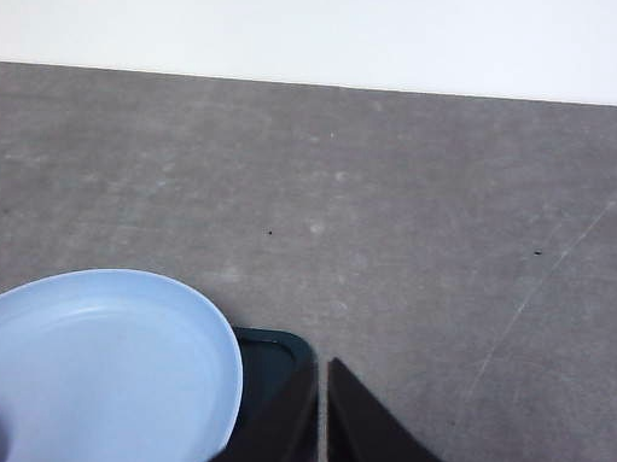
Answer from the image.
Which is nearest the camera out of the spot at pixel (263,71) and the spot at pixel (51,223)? The spot at pixel (51,223)
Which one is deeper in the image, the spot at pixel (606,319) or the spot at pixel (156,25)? The spot at pixel (156,25)
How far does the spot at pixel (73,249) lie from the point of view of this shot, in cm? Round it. Approx. 45 cm
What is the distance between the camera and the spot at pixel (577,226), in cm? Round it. Approx. 49 cm
